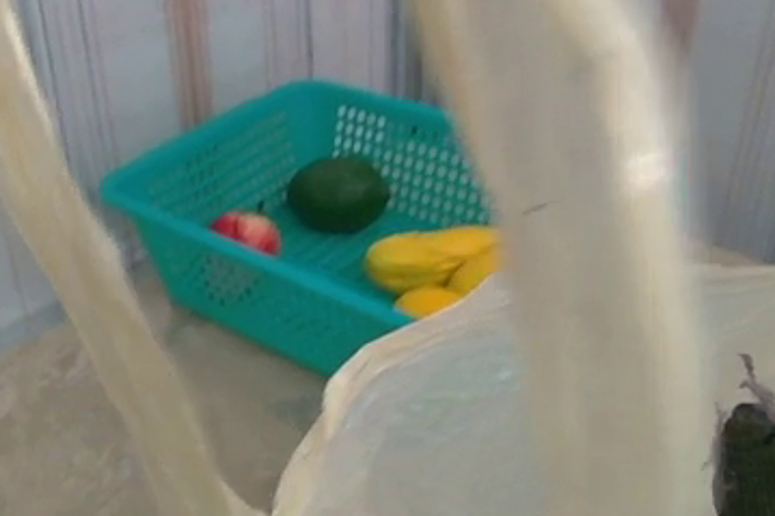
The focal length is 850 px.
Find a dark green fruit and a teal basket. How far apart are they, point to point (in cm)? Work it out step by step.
Dark green fruit: pixel (337, 195), depth: about 69.6 cm
Teal basket: pixel (309, 303), depth: about 51.5 cm
Gap across the image: about 6.4 cm
Depth gap = 69.6 - 51.5 = 18.1 cm
Straight-line distance = sqrt(gap across the image^2 + depth gap^2) = sqrt(6.4^2 + 18.1^2) = 19.2 cm
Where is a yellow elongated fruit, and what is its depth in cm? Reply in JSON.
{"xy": [404, 260], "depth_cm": 61.6}
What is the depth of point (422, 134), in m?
0.708
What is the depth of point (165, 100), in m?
0.706
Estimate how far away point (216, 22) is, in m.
0.721
